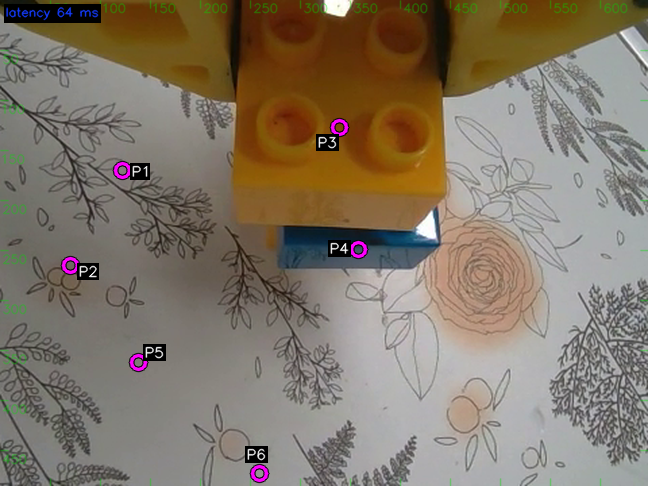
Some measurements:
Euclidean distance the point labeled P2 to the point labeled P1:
0.031 m
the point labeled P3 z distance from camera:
0.080 m
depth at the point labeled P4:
0.108 m
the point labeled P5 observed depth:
0.144 m
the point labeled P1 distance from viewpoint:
0.159 m
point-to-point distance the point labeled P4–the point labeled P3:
0.034 m
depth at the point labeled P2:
0.148 m
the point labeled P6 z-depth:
0.140 m
